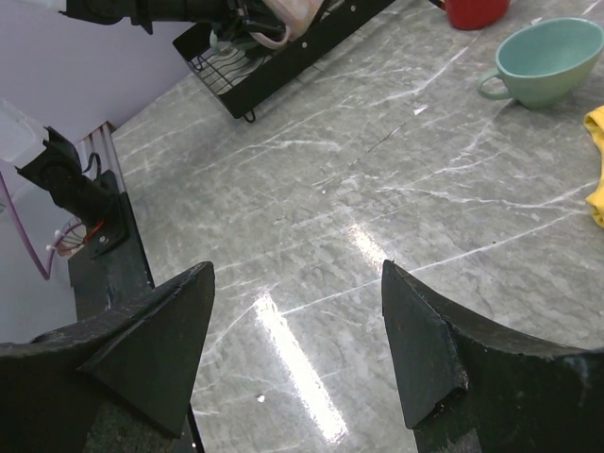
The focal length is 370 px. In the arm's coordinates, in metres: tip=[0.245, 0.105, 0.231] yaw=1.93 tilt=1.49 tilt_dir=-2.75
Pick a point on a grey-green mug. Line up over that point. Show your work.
Grey-green mug: at (548, 57)
Where the gripper would land: (401, 383)
Error right in the image ~ 0.212 m
Error up in the image ~ 0.316 m
Image right, in the arm's axes = (cos(yaw), sin(yaw)) = (cos(1.93), sin(1.93)) = (-0.352, 0.936)
Image up, in the arm's axes = (-sin(yaw), cos(yaw)) = (-0.936, -0.352)
Move = error right * image right + error up * image up = 0.212 * (-0.352, 0.936) + 0.316 * (-0.936, -0.352) = (-0.370, 0.087) m
New position = tip + move = (0.245, 0.105) + (-0.370, 0.087) = (-0.125, 0.192) m
Length of the move = sqrt((-0.370)**2 + 0.087**2) = 0.380 m
Already lined up (within 0.02 m)? 0.380 >= 0.02, so no
